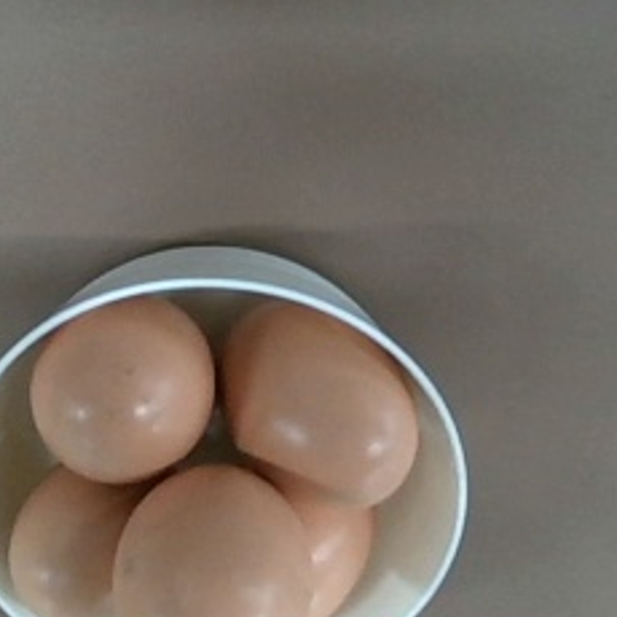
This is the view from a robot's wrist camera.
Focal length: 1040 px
**Question:** Splitting the image down the middle, would the left piece hold less or more of the small smooth orange-brown egg at (119, 390) than the right piece?
A: less
B: more
**Answer:** B

**Question:** If the photo were rotated 180 degrees, which side would the small smooth orange-brown egg at (119, 390) end up on, left or right?
A: left
B: right
**Answer:** B

